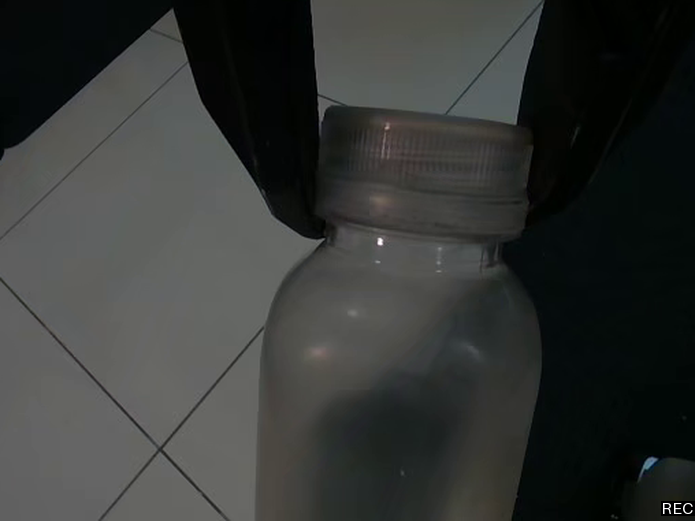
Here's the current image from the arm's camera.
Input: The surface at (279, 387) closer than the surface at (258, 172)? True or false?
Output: False
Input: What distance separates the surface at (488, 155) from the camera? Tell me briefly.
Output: Roughly 0.077 m from the viewpoint.
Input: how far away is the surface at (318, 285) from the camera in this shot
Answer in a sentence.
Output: Its depth is about 0.091 m.
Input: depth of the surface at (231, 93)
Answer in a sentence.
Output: That's 0.070 m.
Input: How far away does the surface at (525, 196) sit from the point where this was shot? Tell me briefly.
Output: Somewhere near 0.084 m.
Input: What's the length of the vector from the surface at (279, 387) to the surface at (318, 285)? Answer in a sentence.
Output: That's roughly 0.021 m.
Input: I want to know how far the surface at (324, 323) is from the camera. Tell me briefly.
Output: 0.089 m.
